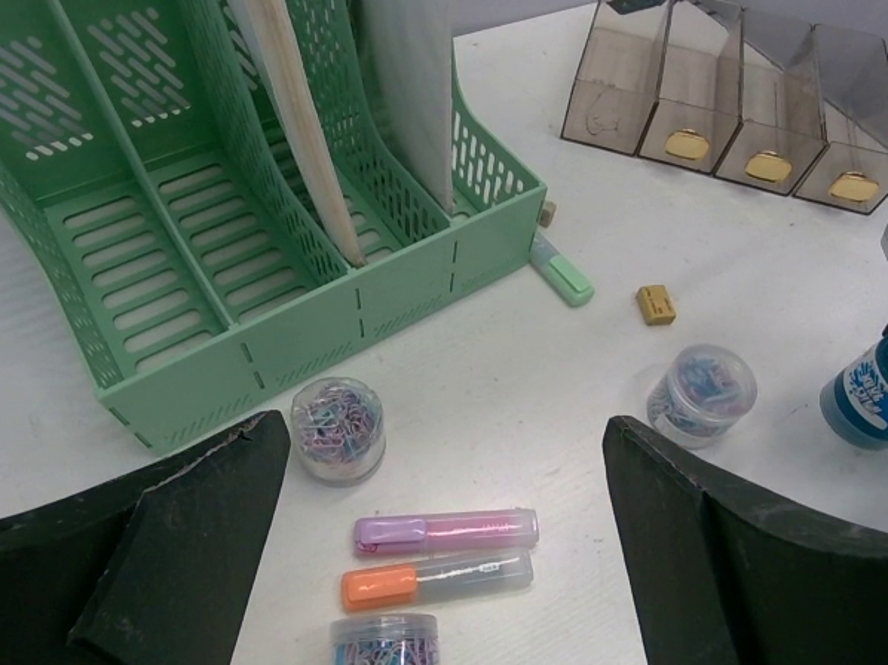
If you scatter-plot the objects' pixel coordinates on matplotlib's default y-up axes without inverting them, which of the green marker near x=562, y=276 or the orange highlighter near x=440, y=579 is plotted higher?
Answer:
The orange highlighter
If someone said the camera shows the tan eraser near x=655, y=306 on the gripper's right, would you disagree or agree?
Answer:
Agree
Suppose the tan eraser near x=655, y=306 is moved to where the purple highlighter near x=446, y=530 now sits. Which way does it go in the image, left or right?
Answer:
Left
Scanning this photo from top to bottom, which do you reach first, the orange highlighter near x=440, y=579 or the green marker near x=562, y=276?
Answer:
The green marker
